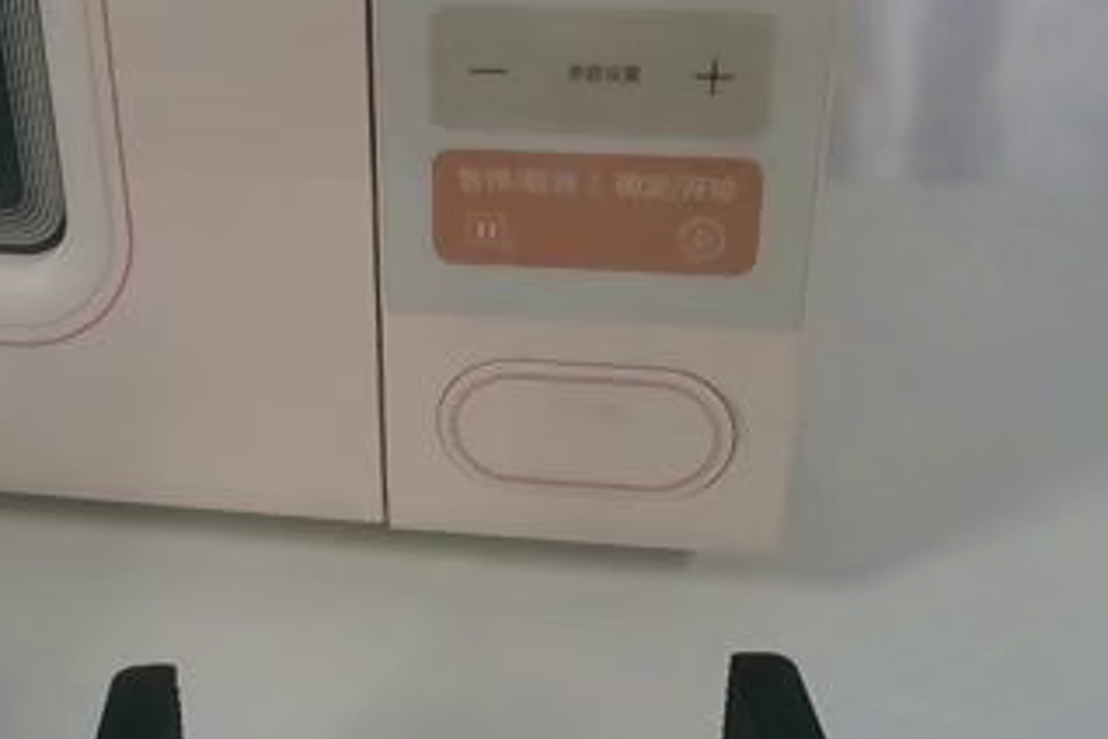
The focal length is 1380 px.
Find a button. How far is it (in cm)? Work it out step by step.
Location: (587, 433)
Edges: (440, 420), (732, 434)
Size in pixels = √((732 - 440)² + (434 - 420)²) = 292 px
Real size ≈ 5.7 cm
Depth = focal length × real size / size in pixels = 1380 × 5.7 / 292 = 26.9 cm
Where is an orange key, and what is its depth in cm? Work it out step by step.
Location: (594, 214)
Edges: (432, 206), (762, 219)
Size in pixels = √((762 - 432)² + (219 - 206)²) = 330 px
Real size ≈ 5.9 cm
Depth = focal length × real size / size in pixels = 1380 × 5.9 / 330 = 24.7 cm
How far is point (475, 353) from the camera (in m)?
0.265
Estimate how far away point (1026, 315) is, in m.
0.391
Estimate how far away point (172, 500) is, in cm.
29.5
